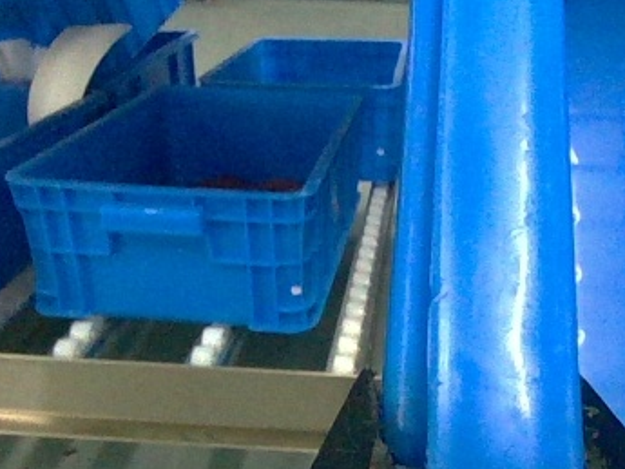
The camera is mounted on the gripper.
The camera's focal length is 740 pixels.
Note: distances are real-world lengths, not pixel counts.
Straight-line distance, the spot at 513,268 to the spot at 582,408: 18 mm.
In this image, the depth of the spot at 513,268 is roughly 78 mm.
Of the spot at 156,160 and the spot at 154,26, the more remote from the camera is the spot at 154,26.
